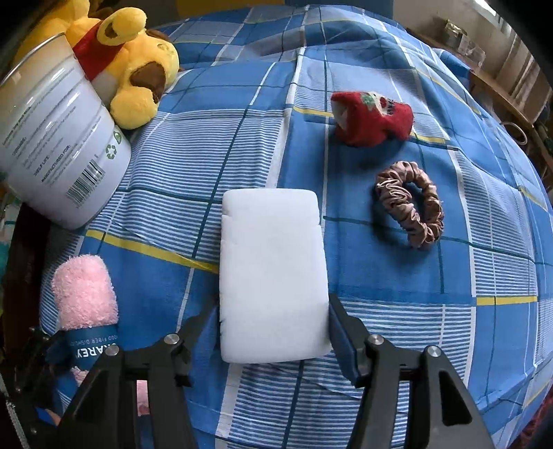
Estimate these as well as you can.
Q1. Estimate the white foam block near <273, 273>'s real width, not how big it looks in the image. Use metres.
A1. 0.055 m

